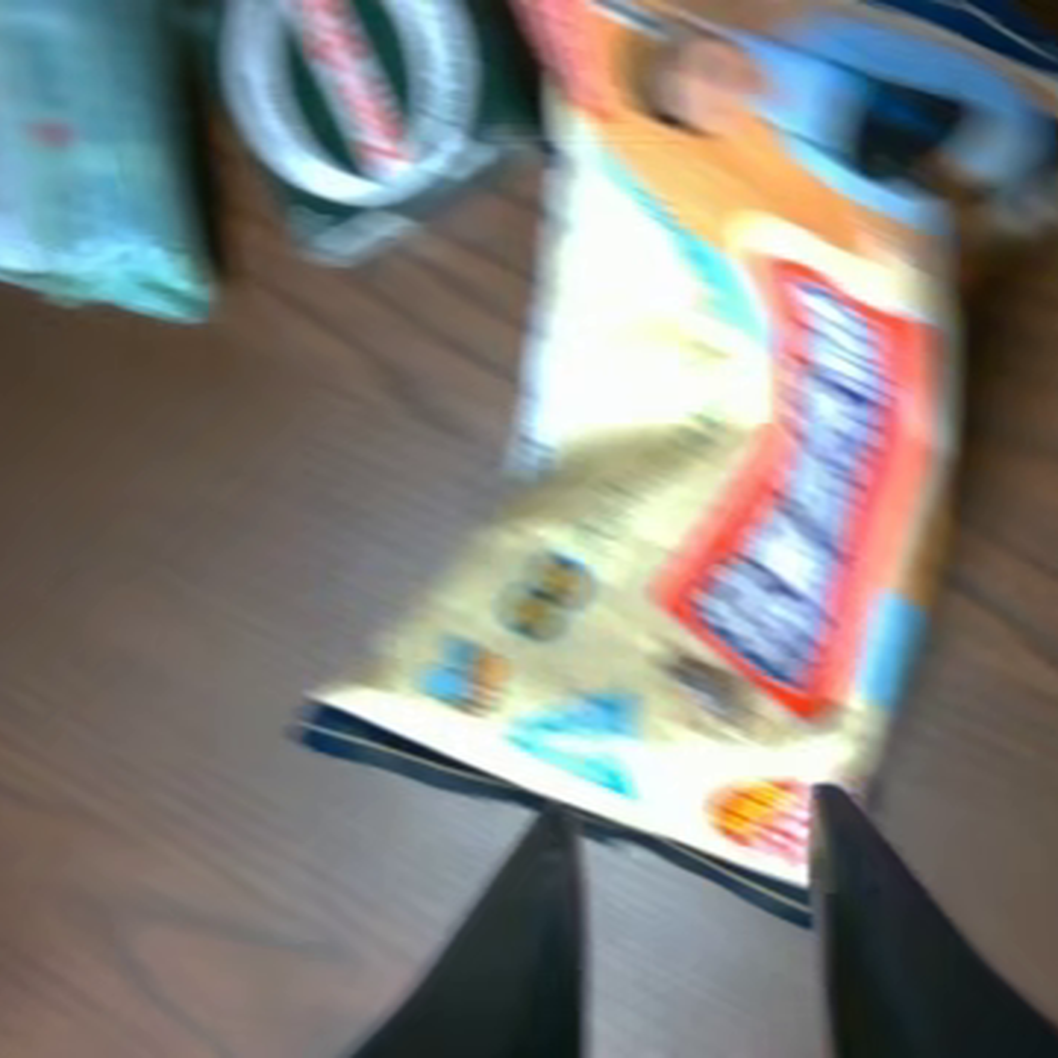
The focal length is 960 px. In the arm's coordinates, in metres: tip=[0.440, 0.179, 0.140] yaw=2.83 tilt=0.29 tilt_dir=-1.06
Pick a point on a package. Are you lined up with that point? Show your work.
Package: at (642, 665)
Where the gripper would land: (779, 593)
Error right in the picture ≈ -0.029 m
Error up in the picture ≈ -0.019 m
Picture right, in the arm's axes = (cos(yaw), sin(yaw)) = (cos(2.83), sin(2.83)) = (-0.952, 0.307)
Picture up, in the arm's axes = (-sin(yaw), cos(yaw)) = (-0.307, -0.952)
Move = error right × picture right + error up × picture up = -0.029 × (-0.952, 0.307) + (-0.019) × (-0.307, -0.952) = (0.033, 0.009) m
Goal = tip + move = (0.440, 0.179) + (0.033, 0.009) = (0.473, 0.188) m
Distance to move = √(0.033² + 0.009²) = 0.034 m
Lined up (within 0.02 m)? 0.034 ≥ 0.02, so no
